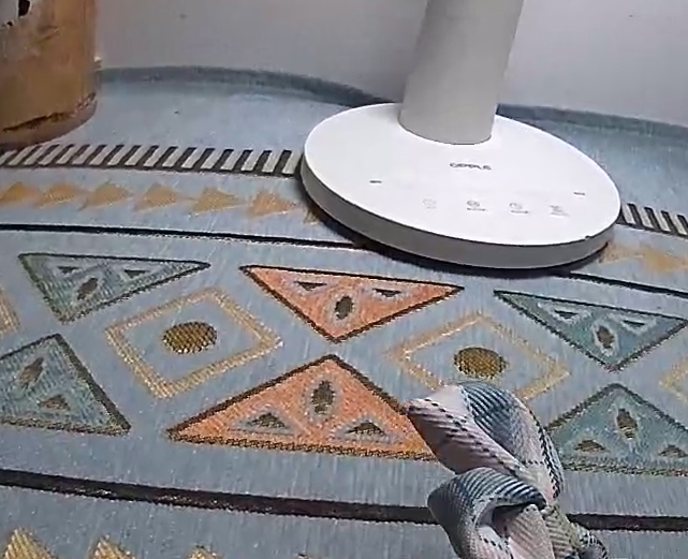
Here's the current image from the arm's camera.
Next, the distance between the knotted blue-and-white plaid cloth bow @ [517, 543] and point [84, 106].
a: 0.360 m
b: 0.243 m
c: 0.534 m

a

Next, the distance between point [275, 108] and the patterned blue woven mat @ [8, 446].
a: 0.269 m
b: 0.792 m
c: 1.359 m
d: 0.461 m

a

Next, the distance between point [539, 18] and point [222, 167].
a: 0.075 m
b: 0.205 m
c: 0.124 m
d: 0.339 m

b

